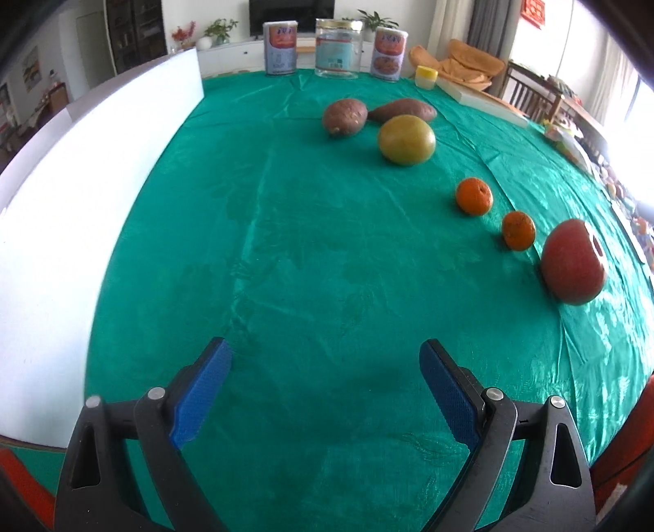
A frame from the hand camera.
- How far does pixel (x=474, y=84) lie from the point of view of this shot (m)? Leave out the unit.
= 1.195
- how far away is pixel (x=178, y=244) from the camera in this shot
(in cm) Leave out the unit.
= 15.2
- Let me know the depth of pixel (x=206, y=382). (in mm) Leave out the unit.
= 86
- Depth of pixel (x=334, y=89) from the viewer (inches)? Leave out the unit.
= 12.9
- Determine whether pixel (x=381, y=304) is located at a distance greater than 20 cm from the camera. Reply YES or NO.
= NO
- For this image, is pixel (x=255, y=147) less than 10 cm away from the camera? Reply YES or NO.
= NO
